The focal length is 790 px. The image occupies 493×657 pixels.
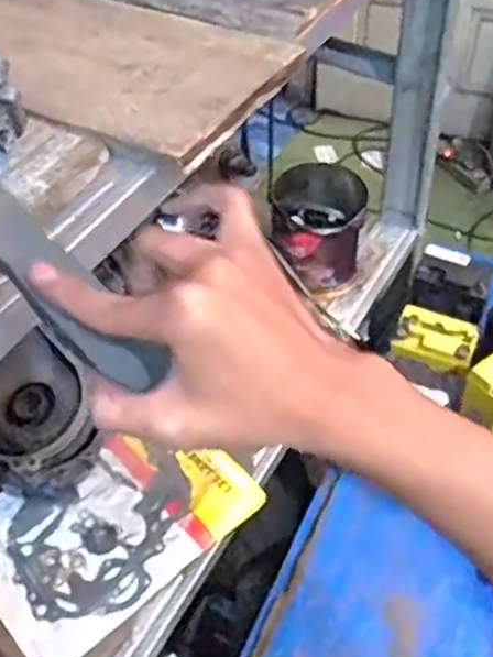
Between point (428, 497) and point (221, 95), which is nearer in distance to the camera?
point (428, 497)

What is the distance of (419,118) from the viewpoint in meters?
1.221

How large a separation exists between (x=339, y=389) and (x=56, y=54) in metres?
0.401

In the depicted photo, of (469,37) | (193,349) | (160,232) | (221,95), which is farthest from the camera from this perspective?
(469,37)

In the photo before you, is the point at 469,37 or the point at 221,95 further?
the point at 469,37

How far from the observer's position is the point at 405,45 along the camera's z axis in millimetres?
1160

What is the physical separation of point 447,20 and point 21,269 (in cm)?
91.0

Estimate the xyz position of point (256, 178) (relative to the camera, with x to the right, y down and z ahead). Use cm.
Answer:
(1.8, -25.6, 133.8)

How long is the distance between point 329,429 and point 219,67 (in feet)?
1.134

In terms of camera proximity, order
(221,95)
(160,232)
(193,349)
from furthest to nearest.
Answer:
(221,95) > (160,232) > (193,349)

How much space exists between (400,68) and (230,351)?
0.971 meters

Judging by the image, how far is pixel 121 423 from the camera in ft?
1.180

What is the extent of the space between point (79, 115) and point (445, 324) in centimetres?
69.8

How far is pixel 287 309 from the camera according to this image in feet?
1.218

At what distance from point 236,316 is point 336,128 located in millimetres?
1965

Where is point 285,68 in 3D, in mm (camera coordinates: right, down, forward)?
(30, -198, 590)

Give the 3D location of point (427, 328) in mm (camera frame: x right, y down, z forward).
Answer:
(255, -1, 1111)

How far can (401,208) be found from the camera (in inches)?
52.98

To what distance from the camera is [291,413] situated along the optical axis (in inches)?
13.99

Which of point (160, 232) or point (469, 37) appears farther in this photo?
point (469, 37)

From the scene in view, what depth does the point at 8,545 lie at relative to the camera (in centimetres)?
98.3

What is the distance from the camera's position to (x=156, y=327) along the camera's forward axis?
34.8cm

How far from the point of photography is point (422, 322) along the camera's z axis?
3.672 feet
